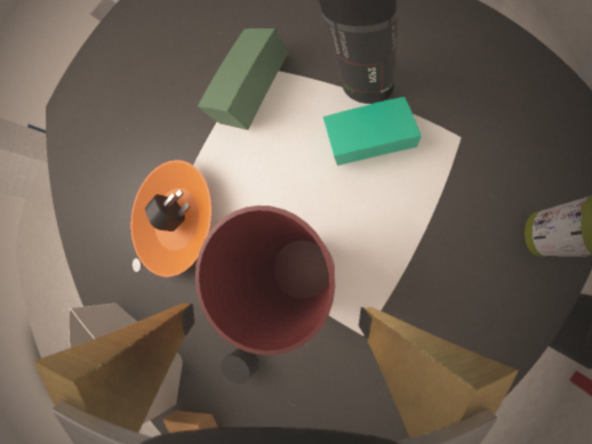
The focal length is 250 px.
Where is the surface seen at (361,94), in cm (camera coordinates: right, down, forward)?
(6.9, -13.0, 22.4)

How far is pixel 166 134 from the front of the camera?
32.1 cm

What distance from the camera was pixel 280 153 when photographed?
0.26m

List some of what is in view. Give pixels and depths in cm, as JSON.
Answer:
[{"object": "plug", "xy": [166, 211], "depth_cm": 25.0}, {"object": "coin", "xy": [136, 265], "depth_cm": 30.7}, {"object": "block", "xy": [245, 78], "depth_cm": 22.9}, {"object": "plate", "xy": [191, 231], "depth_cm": 27.9}, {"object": "bottle", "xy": [360, 21], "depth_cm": 12.8}, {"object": "box", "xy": [372, 130], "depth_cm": 20.8}]

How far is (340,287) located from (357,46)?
0.698ft

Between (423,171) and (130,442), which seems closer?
(130,442)

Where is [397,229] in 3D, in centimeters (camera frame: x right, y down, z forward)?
(9.5, 0.8, 21.9)

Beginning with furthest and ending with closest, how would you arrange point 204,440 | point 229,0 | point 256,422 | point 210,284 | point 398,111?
point 229,0 > point 256,422 > point 398,111 > point 210,284 > point 204,440

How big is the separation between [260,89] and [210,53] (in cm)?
16.4

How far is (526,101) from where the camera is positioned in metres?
0.18

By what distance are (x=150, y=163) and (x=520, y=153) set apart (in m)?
0.49

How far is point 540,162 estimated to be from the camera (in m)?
0.17

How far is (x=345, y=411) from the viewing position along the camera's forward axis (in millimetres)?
208

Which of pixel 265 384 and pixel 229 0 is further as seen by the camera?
pixel 229 0

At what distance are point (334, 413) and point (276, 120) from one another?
1.112ft

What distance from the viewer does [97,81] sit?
0.46m

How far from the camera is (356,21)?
129mm

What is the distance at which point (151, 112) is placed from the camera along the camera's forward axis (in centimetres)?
34.2
